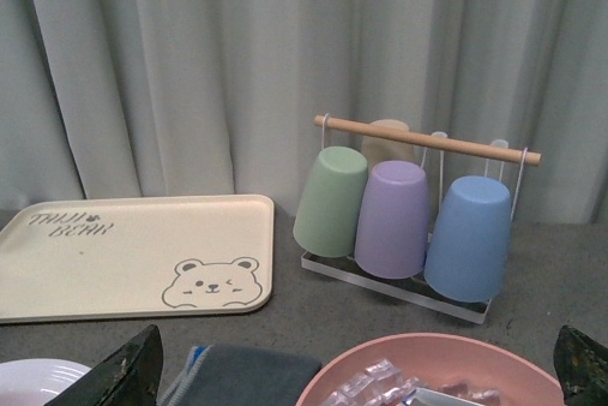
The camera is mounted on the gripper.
Input: Is the separation between the white plate @ (1, 393) and the tool tip below 0.2 m? Write 1 for yes and 0 for no.
Output: 0
